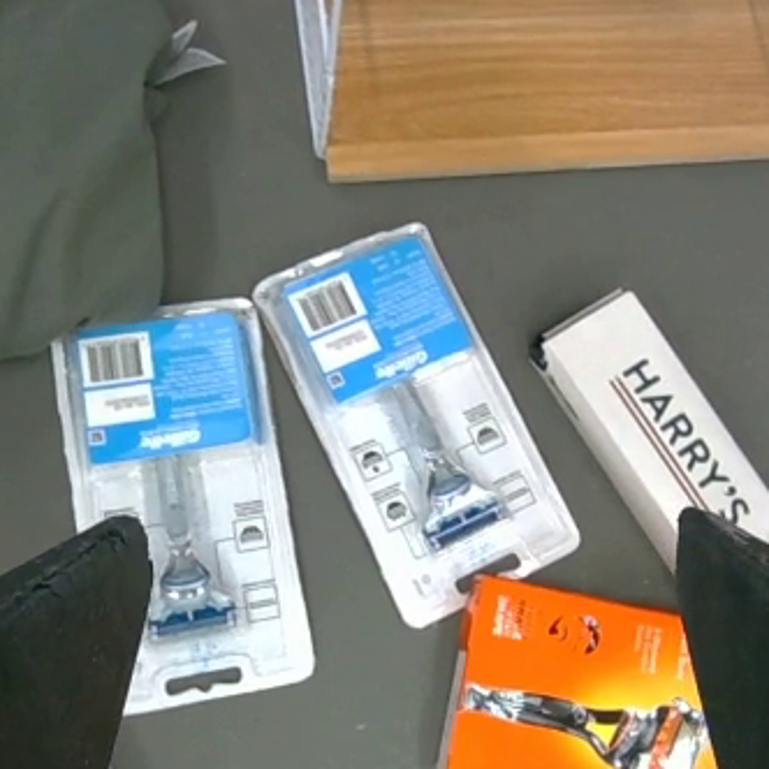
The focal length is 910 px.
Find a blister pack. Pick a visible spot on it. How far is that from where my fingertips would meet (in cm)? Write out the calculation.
Where the fingertips would meet: pixel (409, 535), depth ≈ 14.9 cm
Blister pack: pixel (455, 499), depth ≈ 46.3 cm
Ahead = object depth - fingertip depth = 46.3 - 14.9 = 31.4 cm
Right of the fingertips ≈ 2.5 cm
Down from the fingertips ≈ 2.2 cm
Total distance = sqrt(ahead^2 + right^2 + down^2) = sqrt(31.4^2 + 2.5^2 + 2.2^2) = 31.6 cm
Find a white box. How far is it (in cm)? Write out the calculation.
Position in the image: (619, 381)
Opposite edges: (616, 485), (717, 416)
Apparent size = sqrt((717 - 616)^2 + (485 - 416)^2) = 122 px
True size ≈ 6.3 cm
Distance from the camera = focal length * true size / apparent size = 910 * 6.3 / 122 = 47.0 cm
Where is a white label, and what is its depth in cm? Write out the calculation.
Position in the image: (126, 404)
Opposite edges: (87, 410), (153, 400)
Apparent size = sqrt((153 - 87)^2 + (410 - 400)^2) = 67 px
True size ≈ 3.2 cm
Distance from the camera = focal length * true size / apparent size = 910 * 3.2 / 67 = 43.5 cm
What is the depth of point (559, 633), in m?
0.441
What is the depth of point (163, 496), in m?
0.443
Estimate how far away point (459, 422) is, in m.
0.482
